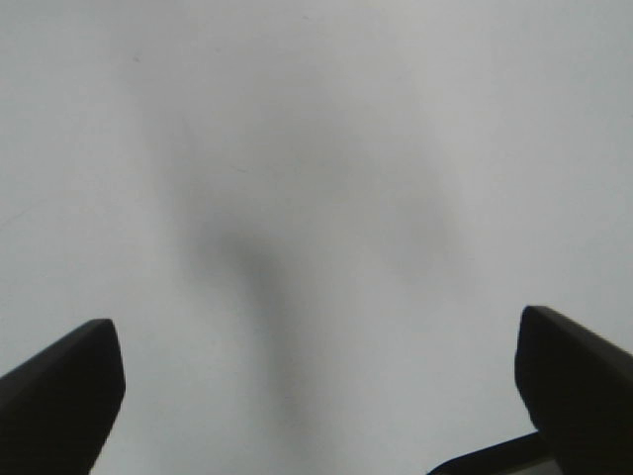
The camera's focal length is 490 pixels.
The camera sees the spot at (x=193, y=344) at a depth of 30.3 cm.
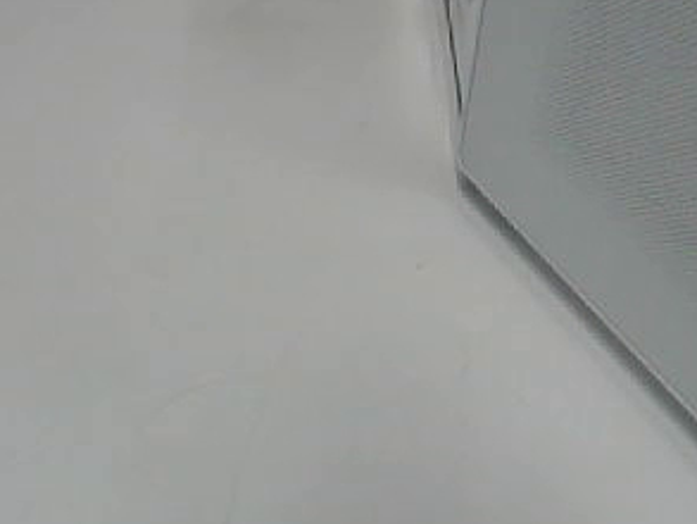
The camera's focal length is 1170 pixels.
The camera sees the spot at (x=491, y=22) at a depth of 49.8 cm.
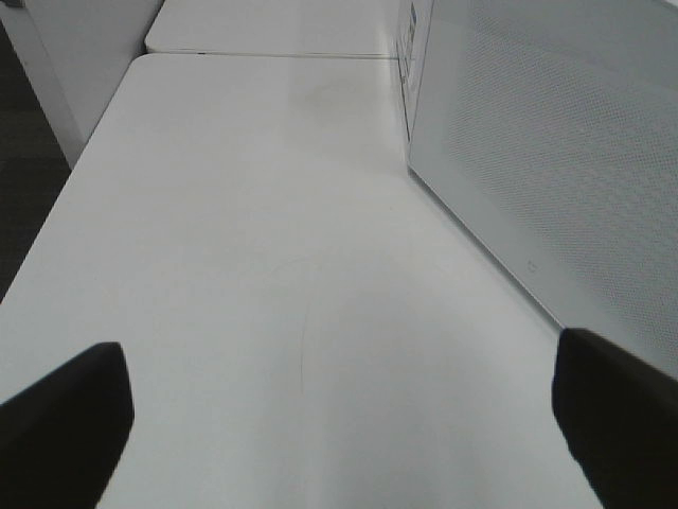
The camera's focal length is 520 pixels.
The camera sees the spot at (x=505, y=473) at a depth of 34.7 cm.
